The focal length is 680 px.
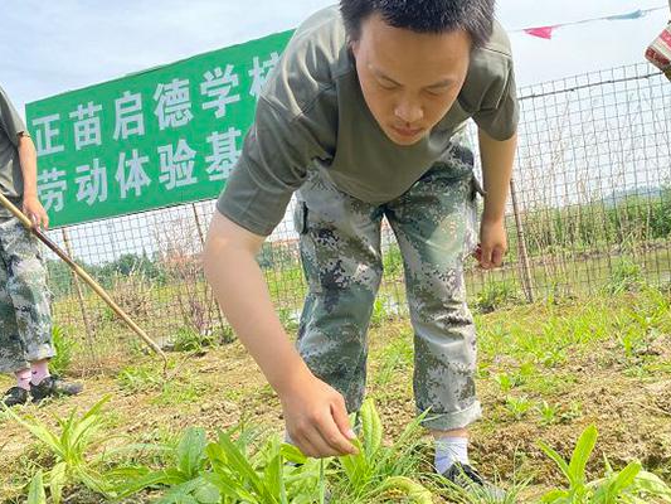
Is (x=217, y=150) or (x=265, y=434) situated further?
(x=217, y=150)

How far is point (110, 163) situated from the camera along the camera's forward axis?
5.59m

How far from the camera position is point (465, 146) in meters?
1.95

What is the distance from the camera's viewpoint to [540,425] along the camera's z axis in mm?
2053

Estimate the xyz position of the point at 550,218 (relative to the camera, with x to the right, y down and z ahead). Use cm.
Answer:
(172, -27, 544)

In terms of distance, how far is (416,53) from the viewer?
1.14m

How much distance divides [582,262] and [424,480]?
4.12 metres

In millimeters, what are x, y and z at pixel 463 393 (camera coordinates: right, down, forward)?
(351, 387, 1861)

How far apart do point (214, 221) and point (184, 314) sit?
4562mm

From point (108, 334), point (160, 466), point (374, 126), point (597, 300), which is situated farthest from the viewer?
point (108, 334)

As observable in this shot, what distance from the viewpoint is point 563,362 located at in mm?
2865

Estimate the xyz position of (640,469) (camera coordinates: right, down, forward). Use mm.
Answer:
(633, 451, 1414)

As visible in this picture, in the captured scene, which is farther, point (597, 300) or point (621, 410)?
point (597, 300)

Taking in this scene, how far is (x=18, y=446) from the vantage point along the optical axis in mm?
2639

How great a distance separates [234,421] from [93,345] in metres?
3.25

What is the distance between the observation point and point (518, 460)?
192 centimetres

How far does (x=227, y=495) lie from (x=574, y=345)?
2.21 m

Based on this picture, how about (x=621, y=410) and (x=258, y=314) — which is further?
(x=621, y=410)

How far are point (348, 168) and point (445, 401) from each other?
0.69 meters

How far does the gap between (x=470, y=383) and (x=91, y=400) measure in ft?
8.97

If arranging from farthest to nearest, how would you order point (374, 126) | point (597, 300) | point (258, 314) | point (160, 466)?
1. point (597, 300)
2. point (160, 466)
3. point (374, 126)
4. point (258, 314)

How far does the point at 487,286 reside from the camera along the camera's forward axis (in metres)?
5.78

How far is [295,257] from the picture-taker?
19.2 ft
